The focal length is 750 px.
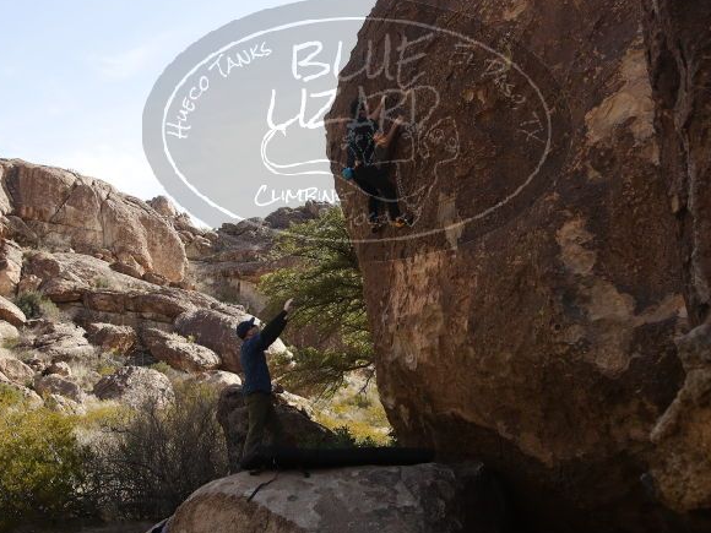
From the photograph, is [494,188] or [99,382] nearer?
[494,188]

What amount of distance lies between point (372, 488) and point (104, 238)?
2797 cm

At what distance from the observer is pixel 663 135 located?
3.20 meters

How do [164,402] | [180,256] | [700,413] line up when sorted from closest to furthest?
1. [700,413]
2. [164,402]
3. [180,256]

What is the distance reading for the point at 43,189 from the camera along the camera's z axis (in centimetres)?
2966

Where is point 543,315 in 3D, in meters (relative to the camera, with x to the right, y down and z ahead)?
(1.20, 0.31, 4.79)

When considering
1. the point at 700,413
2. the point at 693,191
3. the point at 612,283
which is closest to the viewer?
the point at 700,413

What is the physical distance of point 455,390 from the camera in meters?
5.67

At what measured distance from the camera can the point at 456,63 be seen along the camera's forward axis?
6.09 meters

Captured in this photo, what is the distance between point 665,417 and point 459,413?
3.31m

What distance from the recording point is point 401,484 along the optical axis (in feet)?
17.3

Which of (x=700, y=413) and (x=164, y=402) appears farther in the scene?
(x=164, y=402)

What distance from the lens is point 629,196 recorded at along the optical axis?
4573 millimetres

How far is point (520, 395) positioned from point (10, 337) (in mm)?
18931

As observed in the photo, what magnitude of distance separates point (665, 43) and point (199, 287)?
1323 inches

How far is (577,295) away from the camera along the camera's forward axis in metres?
4.68

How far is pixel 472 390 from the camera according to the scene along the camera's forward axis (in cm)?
546

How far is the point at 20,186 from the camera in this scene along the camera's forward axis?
2886cm

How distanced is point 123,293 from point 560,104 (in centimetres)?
2268

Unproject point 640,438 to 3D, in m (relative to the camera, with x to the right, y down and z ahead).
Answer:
(1.69, 1.01, 4.43)

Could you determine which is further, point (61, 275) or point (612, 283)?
point (61, 275)

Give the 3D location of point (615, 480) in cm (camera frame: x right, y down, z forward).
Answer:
(163, 135, 471)

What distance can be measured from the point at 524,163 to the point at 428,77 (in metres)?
1.44
